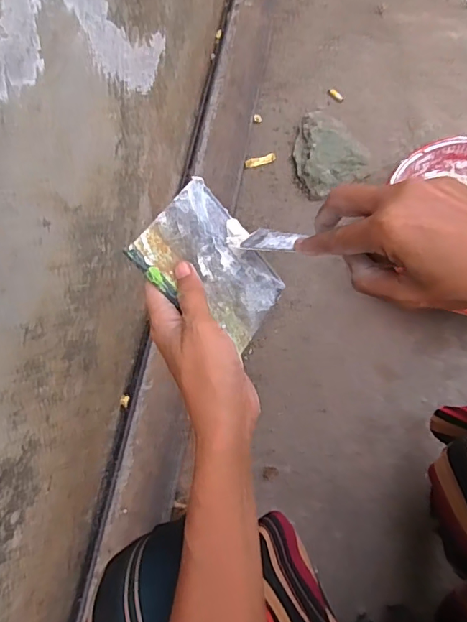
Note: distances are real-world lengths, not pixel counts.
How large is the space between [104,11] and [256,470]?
1.797 feet

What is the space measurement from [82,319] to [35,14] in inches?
9.50

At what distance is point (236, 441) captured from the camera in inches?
11.69

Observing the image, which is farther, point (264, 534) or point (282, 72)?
point (282, 72)

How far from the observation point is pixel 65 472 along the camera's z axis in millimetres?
460

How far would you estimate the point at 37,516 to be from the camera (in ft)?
1.34

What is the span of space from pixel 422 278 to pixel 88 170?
274 millimetres

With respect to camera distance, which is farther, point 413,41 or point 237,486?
point 413,41

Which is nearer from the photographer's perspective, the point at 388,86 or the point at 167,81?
the point at 167,81

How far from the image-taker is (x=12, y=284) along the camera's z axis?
307 mm

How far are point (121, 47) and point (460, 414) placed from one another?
0.52 metres

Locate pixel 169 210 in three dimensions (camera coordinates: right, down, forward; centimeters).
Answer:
(-4.7, -7.3, 34.6)

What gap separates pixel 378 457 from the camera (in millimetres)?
648

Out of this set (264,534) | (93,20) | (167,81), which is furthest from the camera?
(167,81)

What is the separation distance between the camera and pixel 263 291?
0.39 meters

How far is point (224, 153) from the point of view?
0.71 meters

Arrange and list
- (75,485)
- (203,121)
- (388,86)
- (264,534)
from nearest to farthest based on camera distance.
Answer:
(264,534) < (75,485) < (203,121) < (388,86)

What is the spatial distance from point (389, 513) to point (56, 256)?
53.1 cm

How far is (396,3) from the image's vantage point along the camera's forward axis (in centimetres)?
89.4

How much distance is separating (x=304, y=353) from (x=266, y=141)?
37.1 cm

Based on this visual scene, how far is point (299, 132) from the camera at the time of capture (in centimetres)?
78.2

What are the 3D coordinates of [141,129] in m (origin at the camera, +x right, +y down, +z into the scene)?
(-0.097, -0.191, 0.500)

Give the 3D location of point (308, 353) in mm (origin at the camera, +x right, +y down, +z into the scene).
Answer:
(107, 60, 679)
